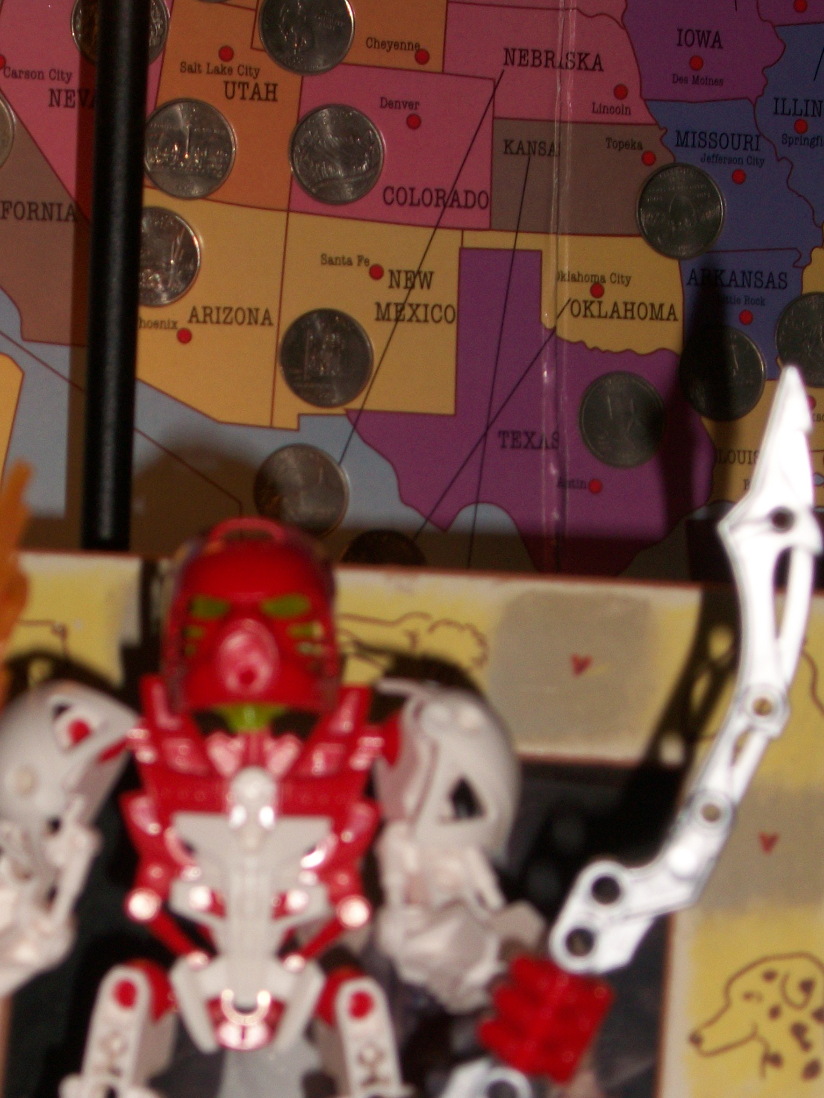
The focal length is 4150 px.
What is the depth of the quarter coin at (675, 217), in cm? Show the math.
Edges: (680, 163), (680, 260)
Actual span ~ 2.5 cm
Span in the image = 260 - 163 = 97 px
Distance = focal length * actual span / span in the image = 4150 * 2.5 / 97 = 107.0 cm
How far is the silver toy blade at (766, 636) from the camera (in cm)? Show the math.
Edges: (805, 393), (566, 972)
Actual span ~ 8.4 cm
Span in the image = sqrt((805 - 566)**2 + (972 - 393)**2) = 626 px
Distance = focal length * actual span / span in the image = 4150 * 8.4 / 626 = 55.7 cm
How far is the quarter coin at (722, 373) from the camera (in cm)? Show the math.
Edges: (722, 325), (722, 421)
Actual span ~ 2.4 cm
Span in the image = 421 - 325 = 96 px
Distance = focal length * actual span / span in the image = 4150 * 2.4 / 96 = 103.8 cm
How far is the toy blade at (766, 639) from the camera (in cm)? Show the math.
Edges: (804, 389), (565, 971)
Actual span ~ 8.5 cm
Span in the image = sqrt((804 - 565)**2 + (971 - 389)**2) = 629 px
Distance = focal length * actual span / span in the image = 4150 * 8.5 / 629 = 56.1 cm
